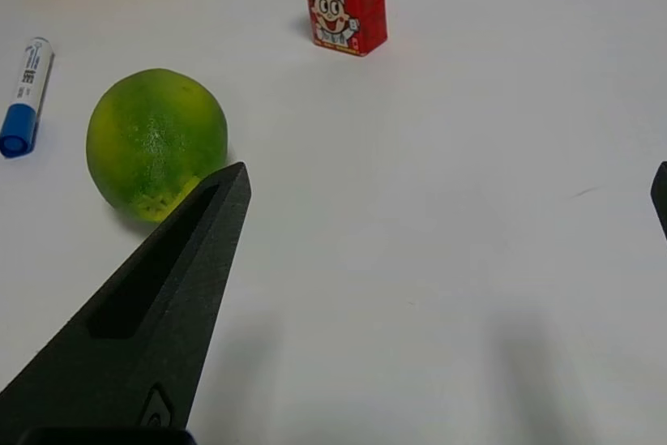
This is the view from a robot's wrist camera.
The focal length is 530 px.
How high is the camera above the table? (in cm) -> 18.5 centimetres
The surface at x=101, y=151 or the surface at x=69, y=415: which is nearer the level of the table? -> the surface at x=101, y=151
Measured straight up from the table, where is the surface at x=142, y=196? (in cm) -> 3.5 centimetres
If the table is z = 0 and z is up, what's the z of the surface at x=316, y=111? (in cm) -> 0.0 centimetres
